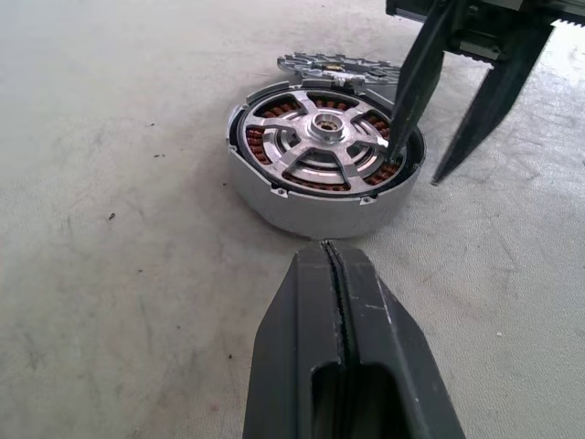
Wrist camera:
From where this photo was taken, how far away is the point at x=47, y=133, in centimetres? 18.8 centimetres
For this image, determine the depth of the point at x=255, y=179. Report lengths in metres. 0.147 metres
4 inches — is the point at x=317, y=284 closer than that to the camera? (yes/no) Yes
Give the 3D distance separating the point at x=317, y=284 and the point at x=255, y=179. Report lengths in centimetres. 8.3 centimetres
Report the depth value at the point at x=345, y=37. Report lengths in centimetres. 29.2 centimetres
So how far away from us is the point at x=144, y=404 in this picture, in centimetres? 10.3 centimetres
